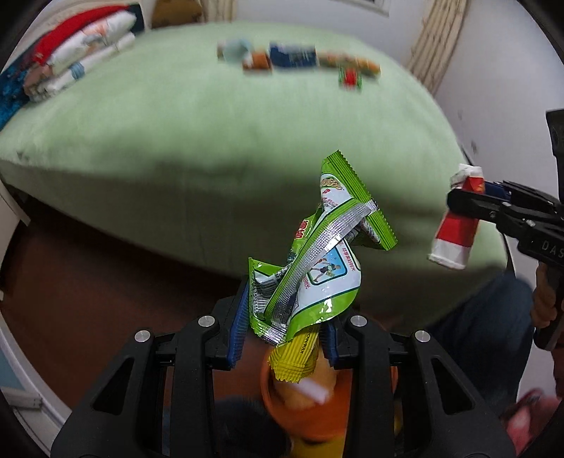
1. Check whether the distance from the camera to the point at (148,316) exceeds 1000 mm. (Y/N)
N
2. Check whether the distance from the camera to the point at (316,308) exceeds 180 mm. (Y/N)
N
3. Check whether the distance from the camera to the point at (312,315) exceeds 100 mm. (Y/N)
N
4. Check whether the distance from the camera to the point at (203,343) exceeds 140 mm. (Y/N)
N
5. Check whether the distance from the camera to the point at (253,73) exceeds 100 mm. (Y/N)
Y
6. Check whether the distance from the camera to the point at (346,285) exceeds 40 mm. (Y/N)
Y
